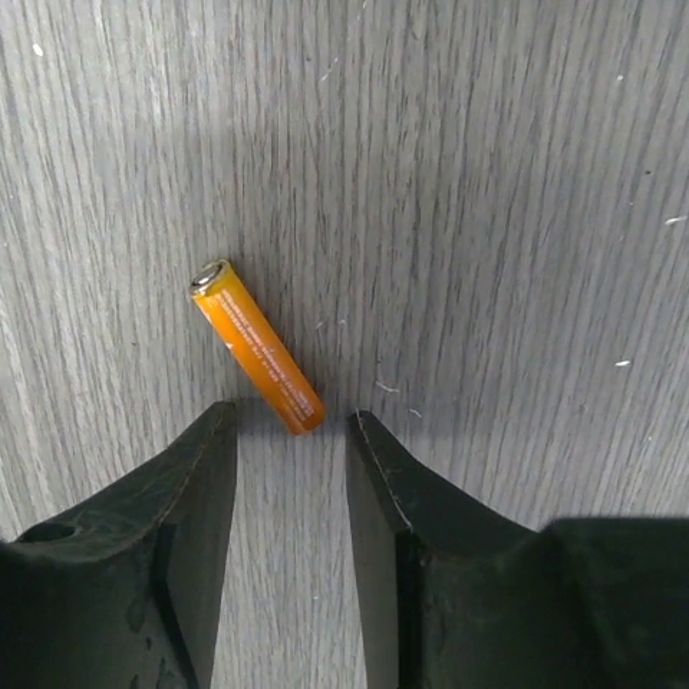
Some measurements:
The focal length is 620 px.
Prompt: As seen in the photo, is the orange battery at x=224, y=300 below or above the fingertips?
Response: Above.

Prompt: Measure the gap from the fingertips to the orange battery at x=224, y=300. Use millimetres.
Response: Around 36 mm.

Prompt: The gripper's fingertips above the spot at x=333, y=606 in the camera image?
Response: Yes.

